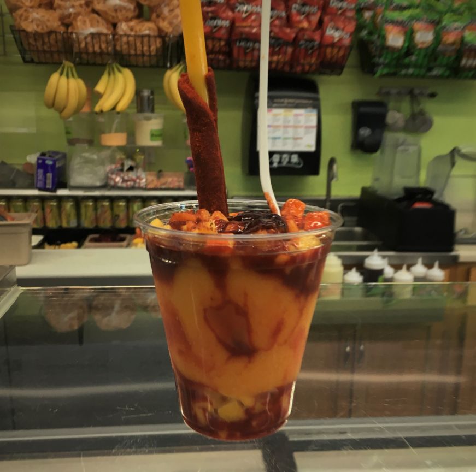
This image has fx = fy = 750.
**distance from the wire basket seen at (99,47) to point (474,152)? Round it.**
approx. 1.4m

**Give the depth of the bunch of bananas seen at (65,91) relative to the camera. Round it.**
approx. 2.6m

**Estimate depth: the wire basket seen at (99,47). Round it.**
approx. 2.6m

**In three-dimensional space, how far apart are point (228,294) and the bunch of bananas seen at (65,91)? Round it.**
approx. 1.6m

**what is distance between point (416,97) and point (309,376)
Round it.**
approx. 1.8m

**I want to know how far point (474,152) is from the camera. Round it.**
approx. 2.8m

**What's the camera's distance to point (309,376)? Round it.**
approx. 1.4m

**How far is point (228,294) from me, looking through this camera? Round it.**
approx. 1.2m

